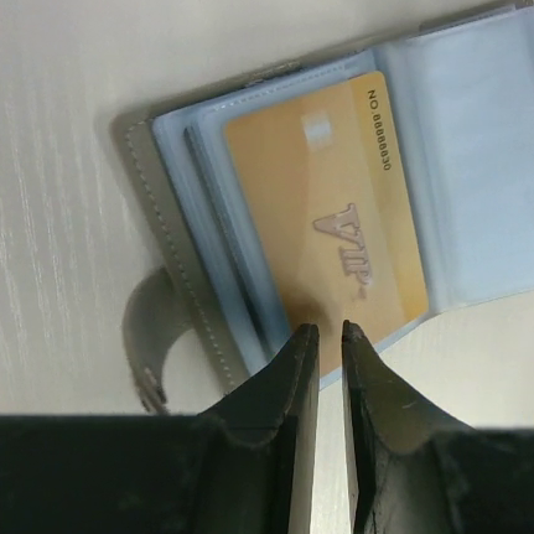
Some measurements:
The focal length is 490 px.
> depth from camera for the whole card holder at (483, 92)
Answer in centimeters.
15.4 centimeters
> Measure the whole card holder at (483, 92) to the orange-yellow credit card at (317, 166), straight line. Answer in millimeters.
60 millimeters
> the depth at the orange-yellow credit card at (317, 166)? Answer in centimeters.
14.1 centimeters
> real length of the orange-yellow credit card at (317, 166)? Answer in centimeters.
8.3 centimeters
